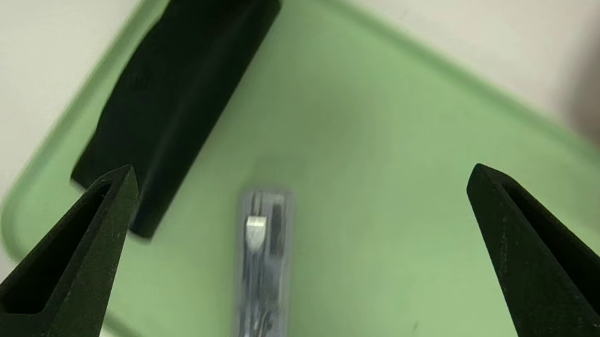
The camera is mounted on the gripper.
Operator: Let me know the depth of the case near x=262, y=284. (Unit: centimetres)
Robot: 27.7 cm
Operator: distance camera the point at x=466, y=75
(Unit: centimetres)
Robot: 30.9 cm
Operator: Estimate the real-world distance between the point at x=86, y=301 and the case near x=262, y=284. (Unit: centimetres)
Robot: 19.7 cm
